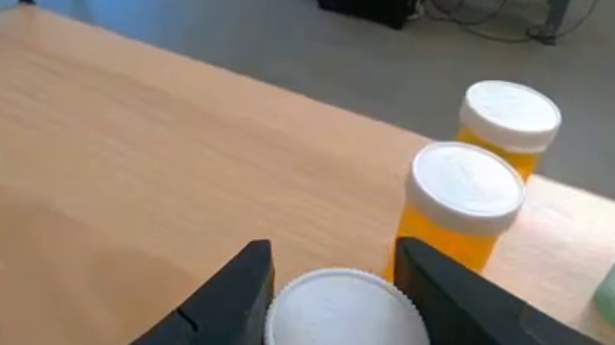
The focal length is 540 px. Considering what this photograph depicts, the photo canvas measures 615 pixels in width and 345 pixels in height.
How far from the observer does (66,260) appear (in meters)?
0.170

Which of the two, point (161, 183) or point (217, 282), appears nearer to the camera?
point (217, 282)

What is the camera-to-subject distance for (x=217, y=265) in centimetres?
17.6

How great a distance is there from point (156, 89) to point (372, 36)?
237.9cm

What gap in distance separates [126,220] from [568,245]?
0.159 m

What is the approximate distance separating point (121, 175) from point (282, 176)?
0.061 m

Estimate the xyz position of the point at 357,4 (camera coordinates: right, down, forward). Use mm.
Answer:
(241, -814, 2632)

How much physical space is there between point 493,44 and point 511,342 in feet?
8.909

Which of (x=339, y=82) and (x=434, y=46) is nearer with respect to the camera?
(x=339, y=82)

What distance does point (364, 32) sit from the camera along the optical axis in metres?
2.530

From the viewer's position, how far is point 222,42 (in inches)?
91.58

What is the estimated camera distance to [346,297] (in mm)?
88

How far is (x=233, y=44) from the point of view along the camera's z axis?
7.623ft

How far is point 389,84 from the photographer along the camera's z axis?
219.9 cm

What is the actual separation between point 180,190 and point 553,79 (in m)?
2.464

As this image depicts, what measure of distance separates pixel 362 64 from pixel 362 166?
2.143 m

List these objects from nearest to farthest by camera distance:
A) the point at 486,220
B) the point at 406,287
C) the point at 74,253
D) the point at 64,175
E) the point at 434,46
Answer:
the point at 406,287, the point at 486,220, the point at 74,253, the point at 64,175, the point at 434,46

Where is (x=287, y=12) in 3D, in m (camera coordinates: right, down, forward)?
(-0.099, -0.773, 2.618)

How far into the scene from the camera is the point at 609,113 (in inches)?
86.57

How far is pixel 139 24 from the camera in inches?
93.73

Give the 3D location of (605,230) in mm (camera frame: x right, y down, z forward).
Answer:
(113, 22, 211)

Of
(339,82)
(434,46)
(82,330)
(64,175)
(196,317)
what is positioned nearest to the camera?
(196,317)

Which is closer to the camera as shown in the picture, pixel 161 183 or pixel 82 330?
pixel 82 330
